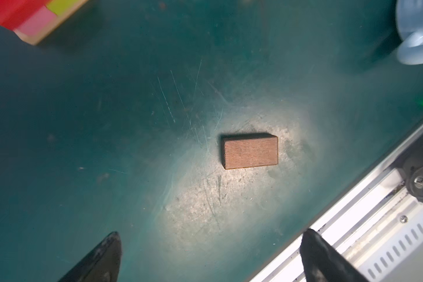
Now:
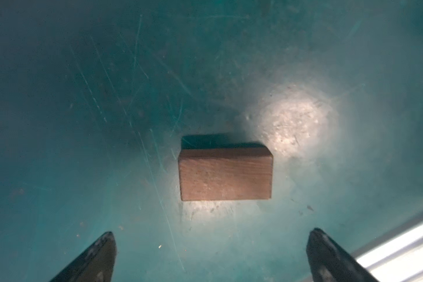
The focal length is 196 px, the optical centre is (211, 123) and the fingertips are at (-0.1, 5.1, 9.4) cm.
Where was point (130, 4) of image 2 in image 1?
[195, 54]
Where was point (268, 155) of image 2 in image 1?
[275, 137]
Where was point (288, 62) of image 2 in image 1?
[280, 86]
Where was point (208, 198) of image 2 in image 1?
[241, 166]
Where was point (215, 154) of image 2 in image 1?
[244, 138]
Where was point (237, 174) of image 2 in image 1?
[258, 149]
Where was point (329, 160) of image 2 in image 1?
[307, 141]
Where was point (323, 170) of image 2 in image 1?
[304, 147]
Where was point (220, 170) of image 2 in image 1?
[249, 147]
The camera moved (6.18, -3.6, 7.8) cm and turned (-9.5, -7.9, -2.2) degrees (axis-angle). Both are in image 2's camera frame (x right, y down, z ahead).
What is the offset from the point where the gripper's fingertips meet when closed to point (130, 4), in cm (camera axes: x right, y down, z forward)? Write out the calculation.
In image 1: (195, 54)
Lens distortion: small
Without the rotation = (195, 54) rotated by (9.5, 7.9, 2.2) degrees = (225, 15)
Parallax in x = 225 - 130 = 95 px
Pixels from centre = 225 - 211 = 14 px
Depth = (focal length · move right - pixels from centre · move ahead) / parallax = (196 · 6.18 - 14 · 7.8) / 95 = (1211.28 - 109.2) / 95 = 1102.08 / 95 = 11.6 cm
Right of the camera ≈ -4.8 cm
Down from the camera ≈ -6.6 cm
Offset = (right, down, depth) - fingertips = (-4.8, -6.6, 11.6) - (-0.1, 5.1, 9.4) = (-4.7, -11.7, 2.2) cm
If I closed now, would that point be between the fingertips? no
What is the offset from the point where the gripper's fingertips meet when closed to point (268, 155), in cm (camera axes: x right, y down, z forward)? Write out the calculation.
In image 1: (275, 137)
Lens distortion: small
Without the rotation = (275, 137) rotated by (9.5, 7.9, 2.2) degrees = (307, 107)
Parallax in y = 107 - 155 = -48 px
Pixels from centre = 107 - 123 = -16 px
Depth = (focal length · move down - pixels from centre · move ahead) / parallax = (196 · (-3.6) - (-16) · 7.8) / (-48) = (-705.6 - (-124.8)) / (-48) = -580.8 / (-48) = 12.1 cm
Right of the camera = (x - centre x) · depth / focal length = (268 - 211) · 12.1 / 196 = 3.5 cm
Down from the camera = (y - centre y) · depth / focal length = (155 - 123) · 12.1 / 196 = 2.0 cm
Offset = (right, down, depth) - fingertips = (3.5, 2.0, 12.1) - (-0.1, 5.1, 9.4) = (3.6, -3.1, 2.7) cm
If I closed now, would that point be between the fingertips? no
